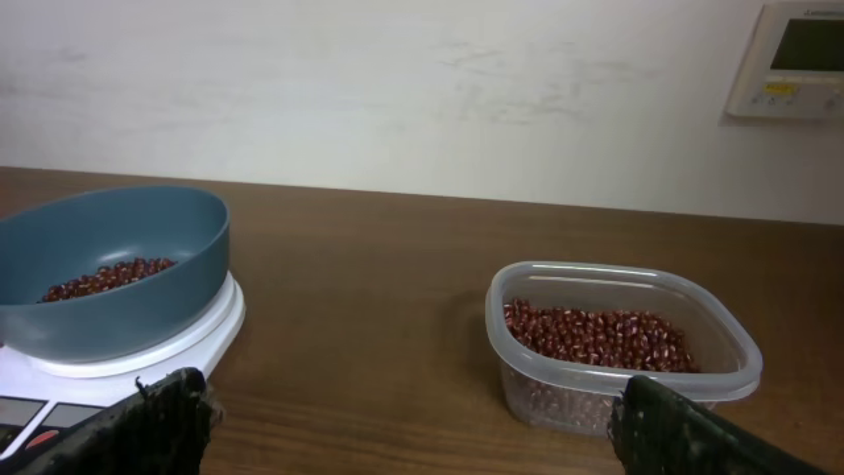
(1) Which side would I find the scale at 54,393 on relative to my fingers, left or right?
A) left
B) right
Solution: A
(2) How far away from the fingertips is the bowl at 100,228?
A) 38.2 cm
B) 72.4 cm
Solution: A
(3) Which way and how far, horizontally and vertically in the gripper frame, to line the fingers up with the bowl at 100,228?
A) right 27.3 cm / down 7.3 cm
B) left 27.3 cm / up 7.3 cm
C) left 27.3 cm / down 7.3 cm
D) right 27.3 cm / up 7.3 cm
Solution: C
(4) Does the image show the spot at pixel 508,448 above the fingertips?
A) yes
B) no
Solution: B
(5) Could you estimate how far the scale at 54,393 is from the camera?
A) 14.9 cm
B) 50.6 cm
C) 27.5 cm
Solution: C
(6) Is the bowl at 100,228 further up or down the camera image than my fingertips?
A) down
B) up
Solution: B
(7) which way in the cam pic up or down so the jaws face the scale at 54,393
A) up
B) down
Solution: B
